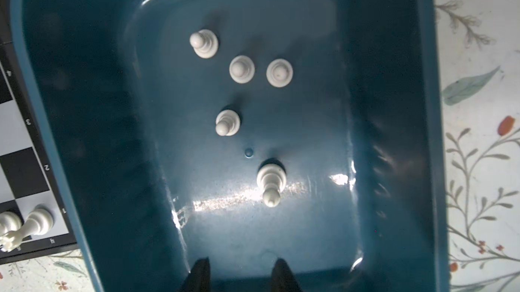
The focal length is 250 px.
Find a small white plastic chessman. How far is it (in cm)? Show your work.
Pixel: (203, 40)
Opposite edges: (197, 31), (213, 56)
Apparent span = sqrt((213 - 197)**2 + (56 - 31)**2) = 30 px
Actual span ~ 1.8 cm
Distance from the camera = focal length * actual span / apparent span = 250 * 1.8 / 30 = 15.0 cm
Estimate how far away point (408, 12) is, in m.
0.092
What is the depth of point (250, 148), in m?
0.169
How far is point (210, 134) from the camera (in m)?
0.171
